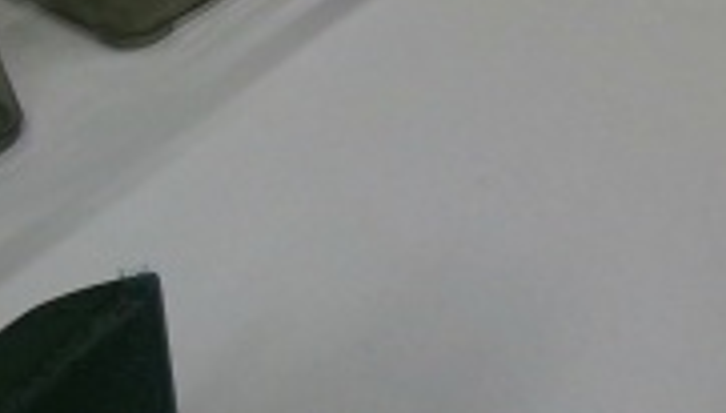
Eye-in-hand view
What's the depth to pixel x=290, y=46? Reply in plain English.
Approximately 9.3 in.

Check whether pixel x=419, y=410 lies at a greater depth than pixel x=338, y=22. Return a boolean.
false

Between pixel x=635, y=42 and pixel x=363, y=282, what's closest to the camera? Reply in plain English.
The nearer one is pixel x=363, y=282.

